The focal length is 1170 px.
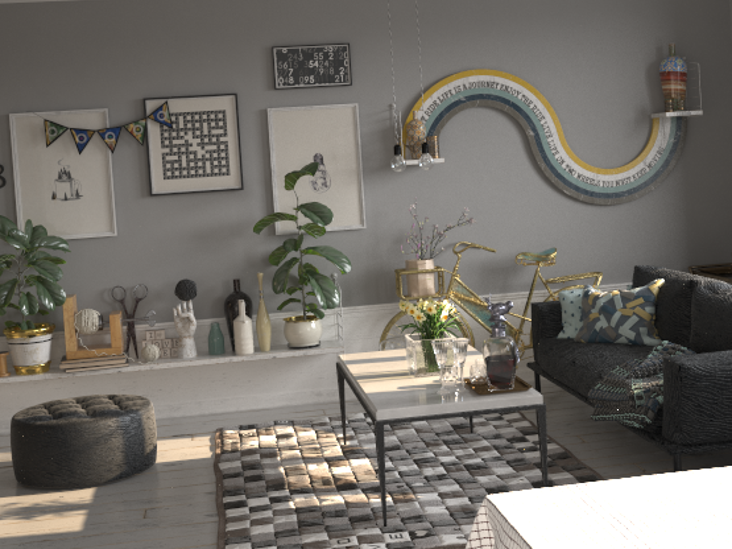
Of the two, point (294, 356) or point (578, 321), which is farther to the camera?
point (294, 356)

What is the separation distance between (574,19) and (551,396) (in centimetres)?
247

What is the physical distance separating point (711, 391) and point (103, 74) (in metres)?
4.19

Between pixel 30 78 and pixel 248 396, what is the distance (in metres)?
2.39

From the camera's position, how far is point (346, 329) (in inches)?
298

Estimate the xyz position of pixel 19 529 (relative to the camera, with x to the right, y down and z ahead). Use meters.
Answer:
(-1.54, 1.13, 5.32)

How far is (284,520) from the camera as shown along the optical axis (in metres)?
5.08

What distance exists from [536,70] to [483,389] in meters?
3.14

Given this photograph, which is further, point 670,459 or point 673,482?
point 670,459

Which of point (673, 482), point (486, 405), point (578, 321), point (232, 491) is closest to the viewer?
point (673, 482)

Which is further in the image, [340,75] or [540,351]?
[340,75]

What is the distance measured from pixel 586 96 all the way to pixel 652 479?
5.29 m

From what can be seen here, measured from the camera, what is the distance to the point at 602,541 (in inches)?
90.1

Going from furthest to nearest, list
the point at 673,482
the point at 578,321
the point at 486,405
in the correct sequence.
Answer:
the point at 578,321
the point at 486,405
the point at 673,482

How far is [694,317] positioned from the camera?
235 inches

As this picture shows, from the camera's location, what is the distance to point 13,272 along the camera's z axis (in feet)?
22.9

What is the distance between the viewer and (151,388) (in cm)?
742

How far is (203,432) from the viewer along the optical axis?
6.96 meters

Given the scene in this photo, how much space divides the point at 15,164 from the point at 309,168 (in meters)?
1.80

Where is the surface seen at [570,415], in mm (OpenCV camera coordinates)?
(1173, 802, 6722)

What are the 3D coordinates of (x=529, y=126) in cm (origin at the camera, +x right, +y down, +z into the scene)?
(107, -97, 756)

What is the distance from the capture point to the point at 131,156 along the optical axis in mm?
7276

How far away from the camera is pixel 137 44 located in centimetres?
722
